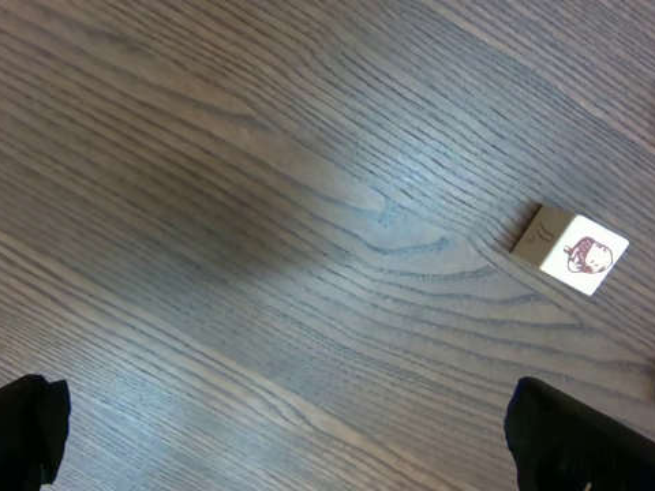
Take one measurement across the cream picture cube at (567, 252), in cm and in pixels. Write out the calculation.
Actual size ≈ 3.0 cm
Opposite edges: (554, 276), (587, 219)
Apparent size = sqrt((587 - 554)^2 + (276 - 219)^2) = 66 px
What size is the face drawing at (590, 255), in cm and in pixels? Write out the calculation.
Actual size ≈ 2.0 cm
Opposite edges: (569, 255), (612, 255)
Apparent size = 612 - 569 = 43 px
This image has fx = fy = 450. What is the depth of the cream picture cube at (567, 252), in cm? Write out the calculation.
Distance = focal length * actual size / apparent size = 450 * 3.0 / 66 = 20.5 cm
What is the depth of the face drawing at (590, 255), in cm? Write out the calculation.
Distance = focal length * actual size / apparent size = 450 * 2.0 / 43 = 20.9 cm
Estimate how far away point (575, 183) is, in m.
0.23
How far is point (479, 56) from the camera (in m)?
0.21
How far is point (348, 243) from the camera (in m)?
0.24
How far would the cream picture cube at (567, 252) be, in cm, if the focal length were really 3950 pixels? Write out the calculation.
Distance = focal length * actual size / apparent size = 3950 * 3.0 / 66 = 179.5 cm
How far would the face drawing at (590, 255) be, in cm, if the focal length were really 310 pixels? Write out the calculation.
Distance = focal length * actual size / apparent size = 310 * 2.0 / 43 = 14.4 cm
